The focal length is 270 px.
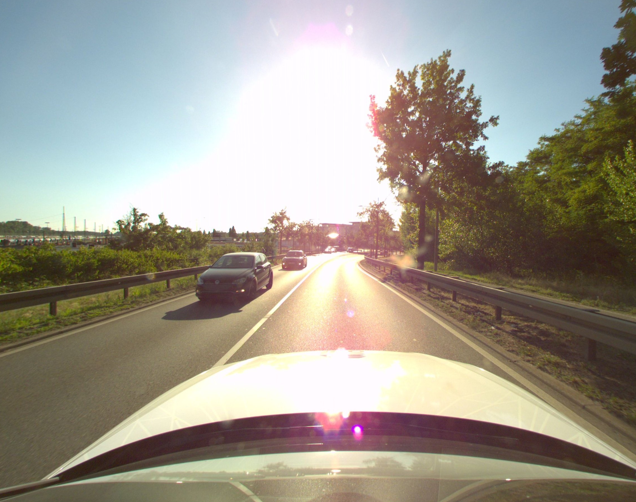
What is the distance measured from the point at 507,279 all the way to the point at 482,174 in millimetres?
5712

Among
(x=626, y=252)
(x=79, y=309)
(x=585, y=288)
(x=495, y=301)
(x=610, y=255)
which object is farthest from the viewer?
(x=610, y=255)

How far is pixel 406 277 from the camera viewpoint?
12.8m

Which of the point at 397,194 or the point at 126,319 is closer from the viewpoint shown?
the point at 126,319

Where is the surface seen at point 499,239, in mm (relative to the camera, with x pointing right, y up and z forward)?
(10893, 656, 15445)

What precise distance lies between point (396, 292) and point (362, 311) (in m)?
3.12

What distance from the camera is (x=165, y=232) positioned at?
2009cm

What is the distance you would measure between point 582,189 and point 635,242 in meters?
7.12

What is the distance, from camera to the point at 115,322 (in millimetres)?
6231

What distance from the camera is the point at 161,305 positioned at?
7883 millimetres

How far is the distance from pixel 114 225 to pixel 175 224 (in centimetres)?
433

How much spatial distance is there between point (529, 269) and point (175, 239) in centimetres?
2445

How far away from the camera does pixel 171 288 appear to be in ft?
33.2

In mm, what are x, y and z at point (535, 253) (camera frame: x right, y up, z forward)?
(10924, -139, 12802)

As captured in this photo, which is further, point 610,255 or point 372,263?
point 372,263

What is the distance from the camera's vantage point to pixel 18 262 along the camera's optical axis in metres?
9.89

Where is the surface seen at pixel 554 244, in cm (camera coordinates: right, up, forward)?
(1233, 31, 1316)

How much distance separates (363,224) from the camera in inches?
1407

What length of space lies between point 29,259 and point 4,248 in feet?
3.60

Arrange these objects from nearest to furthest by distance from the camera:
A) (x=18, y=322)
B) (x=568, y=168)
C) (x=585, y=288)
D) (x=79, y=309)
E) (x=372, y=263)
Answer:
(x=18, y=322)
(x=79, y=309)
(x=585, y=288)
(x=568, y=168)
(x=372, y=263)

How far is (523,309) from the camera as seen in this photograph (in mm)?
4021

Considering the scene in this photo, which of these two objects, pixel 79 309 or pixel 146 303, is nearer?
pixel 79 309

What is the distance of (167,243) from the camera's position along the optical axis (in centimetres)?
2231
